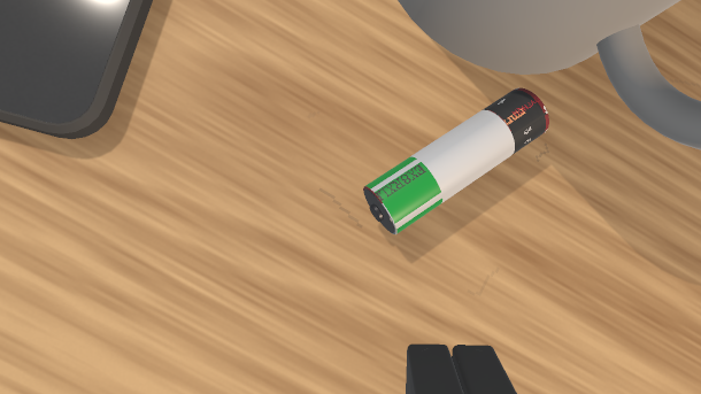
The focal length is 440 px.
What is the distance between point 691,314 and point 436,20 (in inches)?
4.38

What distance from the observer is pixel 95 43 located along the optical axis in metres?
0.10

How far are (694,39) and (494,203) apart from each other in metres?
0.09

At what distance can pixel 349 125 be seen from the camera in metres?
0.12

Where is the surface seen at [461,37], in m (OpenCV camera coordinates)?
(0.029, -0.042, 0.116)

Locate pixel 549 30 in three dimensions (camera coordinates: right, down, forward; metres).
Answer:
(0.046, -0.039, 0.102)

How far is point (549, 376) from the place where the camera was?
0.12 meters

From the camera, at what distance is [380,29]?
4.83 inches

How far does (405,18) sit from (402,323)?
8.4 centimetres

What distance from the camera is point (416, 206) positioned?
0.344 ft

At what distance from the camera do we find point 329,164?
0.12 meters

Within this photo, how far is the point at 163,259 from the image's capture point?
108mm

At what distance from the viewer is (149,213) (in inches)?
4.28

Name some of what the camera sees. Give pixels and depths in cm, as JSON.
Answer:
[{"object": "battery", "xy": [455, 160], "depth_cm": 10.6}]
